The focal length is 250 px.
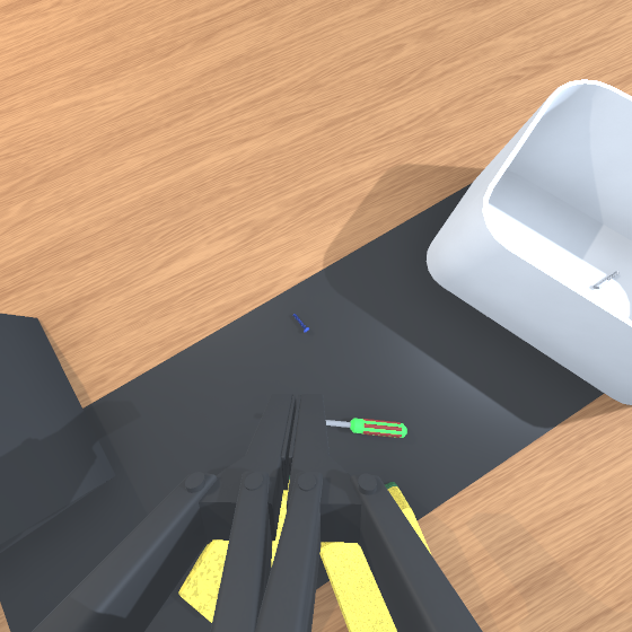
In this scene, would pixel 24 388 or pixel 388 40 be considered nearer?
pixel 24 388

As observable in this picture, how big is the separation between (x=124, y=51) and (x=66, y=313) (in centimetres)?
29.0

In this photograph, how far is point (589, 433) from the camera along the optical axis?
21.0 centimetres

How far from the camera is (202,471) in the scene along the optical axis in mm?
208

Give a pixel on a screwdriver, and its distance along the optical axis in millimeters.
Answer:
(372, 427), 200 millimeters

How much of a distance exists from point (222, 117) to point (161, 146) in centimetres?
6.9

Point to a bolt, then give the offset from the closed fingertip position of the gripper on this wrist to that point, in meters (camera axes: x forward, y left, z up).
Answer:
(604, 281), offset (0.117, -0.262, 0.069)

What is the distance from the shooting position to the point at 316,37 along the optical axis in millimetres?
274

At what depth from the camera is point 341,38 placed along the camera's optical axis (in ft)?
0.898

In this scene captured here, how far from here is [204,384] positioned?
0.219m

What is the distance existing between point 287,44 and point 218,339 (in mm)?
325

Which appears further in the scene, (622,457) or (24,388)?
(622,457)

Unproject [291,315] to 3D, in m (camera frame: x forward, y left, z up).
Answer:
(0.227, 0.022, 0.001)

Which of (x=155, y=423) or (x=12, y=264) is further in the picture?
(x=12, y=264)

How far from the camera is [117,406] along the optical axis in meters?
0.216

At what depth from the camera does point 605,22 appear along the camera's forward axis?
273mm

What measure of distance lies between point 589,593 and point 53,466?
0.405 m

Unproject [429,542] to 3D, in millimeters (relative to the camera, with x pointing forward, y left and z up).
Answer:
(199, -90, -179)

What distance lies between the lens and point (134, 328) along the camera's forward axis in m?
0.227

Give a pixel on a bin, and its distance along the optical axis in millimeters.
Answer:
(558,227), 234 millimeters
